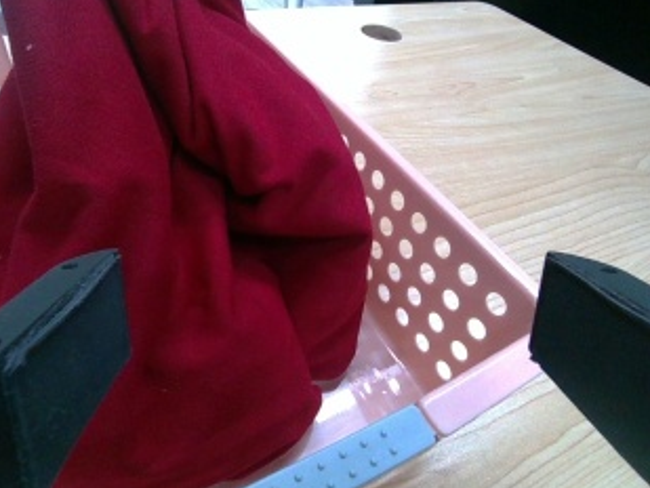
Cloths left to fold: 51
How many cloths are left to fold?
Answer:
There are 51 cloths left to fold.
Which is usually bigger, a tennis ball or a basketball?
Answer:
A basketball is bigger than a tennis ball.
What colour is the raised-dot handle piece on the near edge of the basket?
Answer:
Light blue
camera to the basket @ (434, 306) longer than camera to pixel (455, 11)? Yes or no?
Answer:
No
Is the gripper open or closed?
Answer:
It is open
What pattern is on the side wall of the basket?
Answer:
The side wall has rows of round holes in it.
